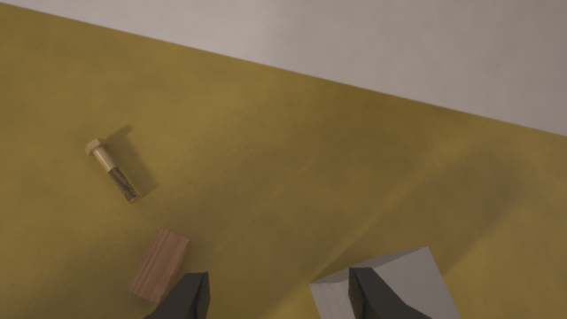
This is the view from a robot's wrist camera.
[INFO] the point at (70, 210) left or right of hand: left
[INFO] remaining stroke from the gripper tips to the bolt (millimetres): 200
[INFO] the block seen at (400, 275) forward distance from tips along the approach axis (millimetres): 115
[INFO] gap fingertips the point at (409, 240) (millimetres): 268
